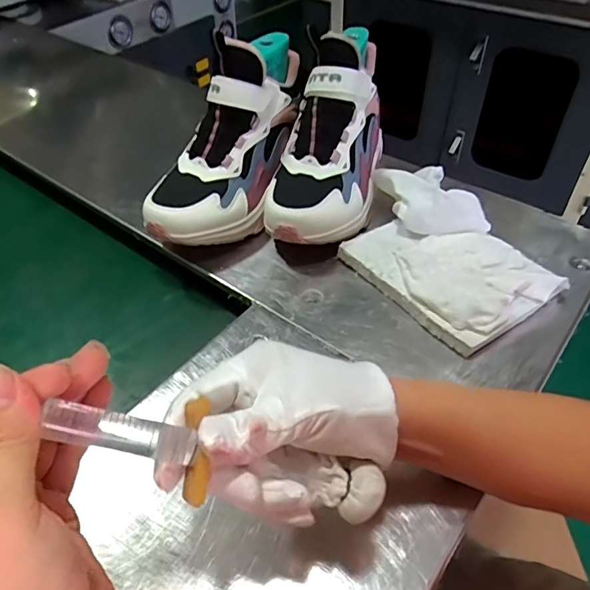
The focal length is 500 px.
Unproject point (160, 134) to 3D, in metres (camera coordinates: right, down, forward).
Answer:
(-0.356, -0.424, 1.310)

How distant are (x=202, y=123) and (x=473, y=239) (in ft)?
0.939

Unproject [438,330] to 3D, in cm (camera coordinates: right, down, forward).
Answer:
(11.9, 3.0, 41.2)

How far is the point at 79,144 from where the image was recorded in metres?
1.264

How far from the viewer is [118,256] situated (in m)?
0.548

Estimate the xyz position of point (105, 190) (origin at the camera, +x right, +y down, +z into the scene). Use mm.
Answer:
(-511, -283, 1341)

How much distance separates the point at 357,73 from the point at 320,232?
16.2 cm

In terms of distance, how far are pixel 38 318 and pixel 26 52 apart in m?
0.856

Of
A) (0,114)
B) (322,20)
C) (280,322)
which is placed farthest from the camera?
(322,20)

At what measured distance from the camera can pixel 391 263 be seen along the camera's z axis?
1.507 ft

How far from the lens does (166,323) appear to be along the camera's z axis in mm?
488

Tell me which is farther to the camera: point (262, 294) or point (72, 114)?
point (72, 114)

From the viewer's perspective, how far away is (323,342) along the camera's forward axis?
0.421m

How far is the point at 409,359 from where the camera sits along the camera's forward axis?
0.404m

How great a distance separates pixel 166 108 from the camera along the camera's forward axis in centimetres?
127.5

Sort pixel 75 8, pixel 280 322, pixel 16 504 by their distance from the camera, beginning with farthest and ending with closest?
pixel 75 8
pixel 280 322
pixel 16 504

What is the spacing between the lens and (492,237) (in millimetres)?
466

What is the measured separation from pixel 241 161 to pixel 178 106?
88.9cm

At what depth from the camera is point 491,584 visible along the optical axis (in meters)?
0.490

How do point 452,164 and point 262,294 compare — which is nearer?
point 262,294

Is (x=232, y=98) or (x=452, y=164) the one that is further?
(x=452, y=164)

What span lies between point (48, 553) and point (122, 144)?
128.4 centimetres

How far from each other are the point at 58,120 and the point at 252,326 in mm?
1054
